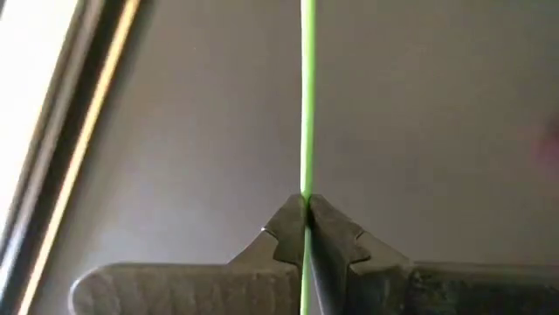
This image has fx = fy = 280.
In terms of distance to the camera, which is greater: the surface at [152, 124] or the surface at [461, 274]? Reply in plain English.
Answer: My answer is the surface at [152, 124].
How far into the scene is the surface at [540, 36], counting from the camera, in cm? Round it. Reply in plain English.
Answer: About 15 centimeters from the camera.
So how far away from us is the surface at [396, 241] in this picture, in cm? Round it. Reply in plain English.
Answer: It's about 17 centimeters away.
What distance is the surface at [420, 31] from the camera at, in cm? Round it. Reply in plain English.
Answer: Close to 16 centimeters.
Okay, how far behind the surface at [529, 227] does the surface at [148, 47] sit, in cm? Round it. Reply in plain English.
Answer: 3 centimeters.
